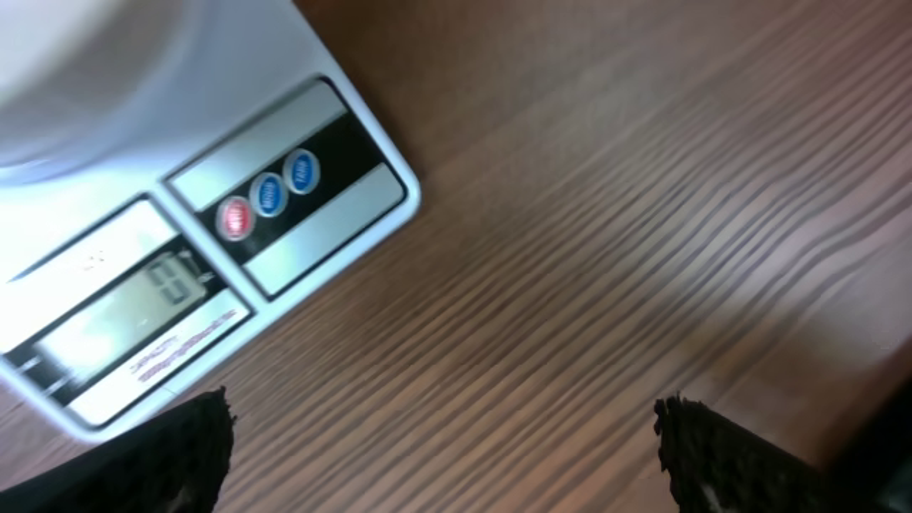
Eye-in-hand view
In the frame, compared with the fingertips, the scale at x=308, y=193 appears higher.
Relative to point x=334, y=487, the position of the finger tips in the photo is higher.
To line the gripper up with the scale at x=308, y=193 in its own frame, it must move 1.9 cm up.
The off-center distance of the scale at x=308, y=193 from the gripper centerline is 5.4 cm left.
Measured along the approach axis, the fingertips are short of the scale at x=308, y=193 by 9.3 cm.
